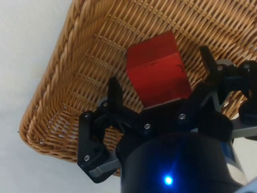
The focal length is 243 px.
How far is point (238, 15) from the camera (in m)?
0.237
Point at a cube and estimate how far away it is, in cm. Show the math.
Pixel: (157, 68)
Opposite edges: (130, 79), (183, 62)
Size in the image = sqrt((183 - 130)**2 + (79 - 62)**2) = 56 px
Real size ~ 4.8 cm
Distance from the camera = focal length * real size / size in the image = 243 * 4.8 / 56 = 20.8 cm
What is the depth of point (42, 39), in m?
0.271
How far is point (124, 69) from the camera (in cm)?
27.7
